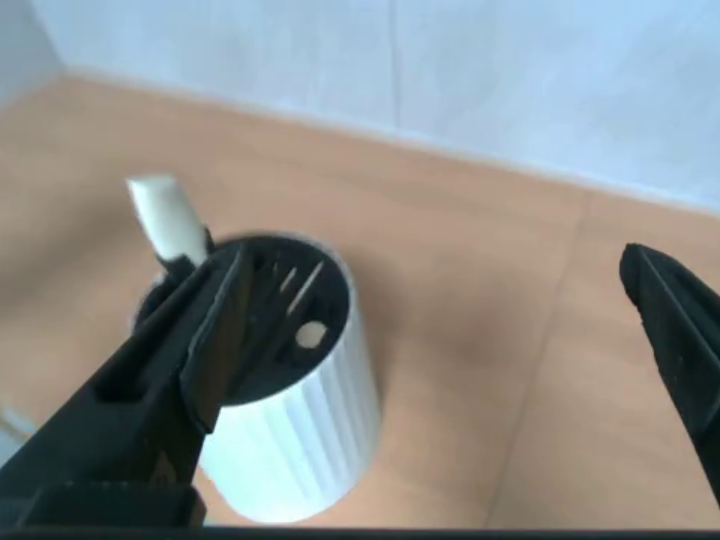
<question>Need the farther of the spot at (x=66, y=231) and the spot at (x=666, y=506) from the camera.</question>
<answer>spot at (x=66, y=231)</answer>
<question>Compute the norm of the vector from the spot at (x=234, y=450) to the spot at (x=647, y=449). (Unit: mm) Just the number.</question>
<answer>369</answer>
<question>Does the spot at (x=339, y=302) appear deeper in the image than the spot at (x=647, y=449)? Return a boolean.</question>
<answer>false</answer>
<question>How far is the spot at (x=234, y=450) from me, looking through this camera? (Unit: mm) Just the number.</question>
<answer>332</answer>
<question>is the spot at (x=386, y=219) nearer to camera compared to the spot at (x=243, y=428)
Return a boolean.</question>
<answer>false</answer>
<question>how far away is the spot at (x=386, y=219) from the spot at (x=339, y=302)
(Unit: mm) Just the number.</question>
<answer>368</answer>
